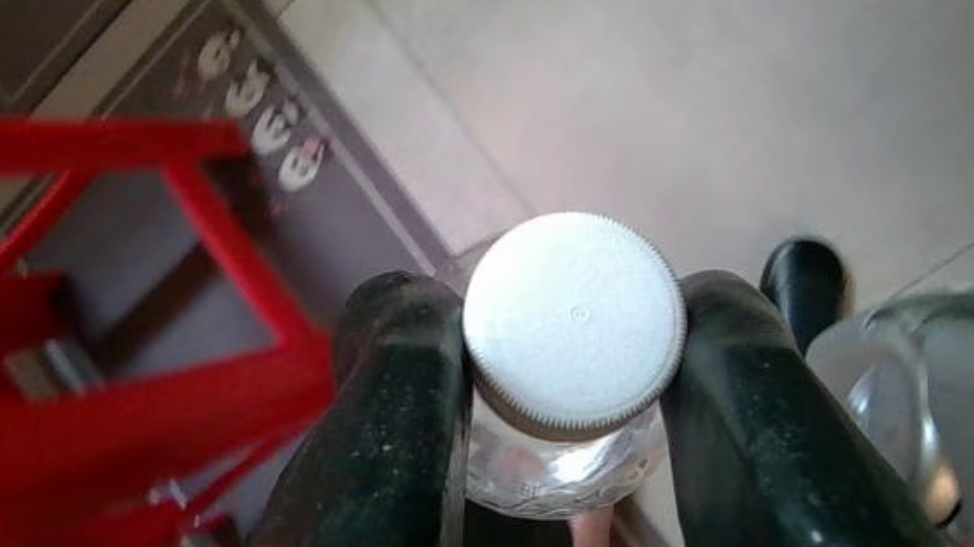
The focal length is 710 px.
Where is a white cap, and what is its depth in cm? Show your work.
Position in the image: (574, 304)
Endpoints: (545, 217), (604, 433)
Size in the image = sqrt((604 - 545)^2 + (433 - 217)^2) = 224 px
Actual size: about 2.8 cm
Distance from the camera = focal length * actual size / size in the image = 710 * 2.8 / 224 = 8.9 cm
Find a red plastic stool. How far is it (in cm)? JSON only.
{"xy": [59, 473], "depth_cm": 42.2}
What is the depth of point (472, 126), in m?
0.70
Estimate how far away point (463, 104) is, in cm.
70.1
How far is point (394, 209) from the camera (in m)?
0.73
